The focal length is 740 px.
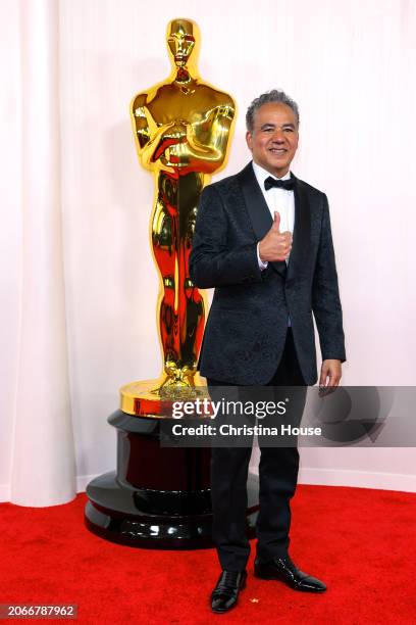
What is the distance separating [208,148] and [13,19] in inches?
41.0

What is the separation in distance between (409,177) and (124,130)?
130 cm

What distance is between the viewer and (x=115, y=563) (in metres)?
2.45

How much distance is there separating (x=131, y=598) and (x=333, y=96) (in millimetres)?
2358

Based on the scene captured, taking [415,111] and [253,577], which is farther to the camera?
[415,111]

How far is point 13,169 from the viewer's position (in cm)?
312

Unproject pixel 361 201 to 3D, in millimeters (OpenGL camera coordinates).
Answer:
(707, 510, -3418)

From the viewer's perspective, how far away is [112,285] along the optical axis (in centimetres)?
340

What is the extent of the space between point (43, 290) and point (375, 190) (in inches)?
61.3

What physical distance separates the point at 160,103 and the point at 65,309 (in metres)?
1.01

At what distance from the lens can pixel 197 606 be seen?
2.13 meters

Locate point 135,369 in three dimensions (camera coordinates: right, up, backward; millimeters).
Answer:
(-339, -263, -3449)

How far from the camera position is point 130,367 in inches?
135

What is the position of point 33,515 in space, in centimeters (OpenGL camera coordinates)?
(-70, -81, -297)

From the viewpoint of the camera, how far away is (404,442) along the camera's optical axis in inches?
134

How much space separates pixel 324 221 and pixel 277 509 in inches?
34.6

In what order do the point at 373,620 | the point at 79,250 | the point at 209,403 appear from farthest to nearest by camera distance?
the point at 79,250
the point at 209,403
the point at 373,620

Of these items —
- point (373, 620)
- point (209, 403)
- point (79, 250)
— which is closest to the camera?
point (373, 620)

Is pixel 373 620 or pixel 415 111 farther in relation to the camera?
pixel 415 111

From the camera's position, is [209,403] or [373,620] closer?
[373,620]

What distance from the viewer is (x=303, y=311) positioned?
2121mm

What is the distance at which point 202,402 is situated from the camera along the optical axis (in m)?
2.76

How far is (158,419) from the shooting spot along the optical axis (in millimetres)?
2713
